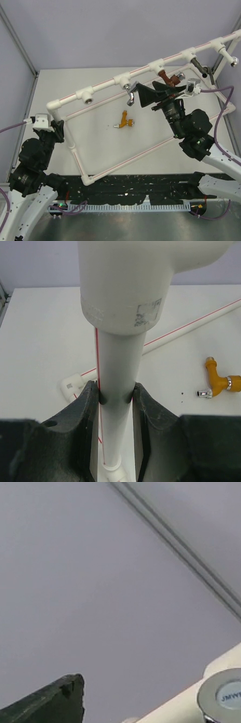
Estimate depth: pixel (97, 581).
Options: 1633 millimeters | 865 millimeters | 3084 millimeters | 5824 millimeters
865 millimeters
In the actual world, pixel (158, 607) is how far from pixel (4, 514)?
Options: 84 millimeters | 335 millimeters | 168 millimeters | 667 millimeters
335 millimeters
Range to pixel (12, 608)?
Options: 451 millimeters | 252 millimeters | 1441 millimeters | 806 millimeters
806 millimeters
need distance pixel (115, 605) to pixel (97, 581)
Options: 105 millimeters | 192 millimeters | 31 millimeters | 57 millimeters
57 millimeters
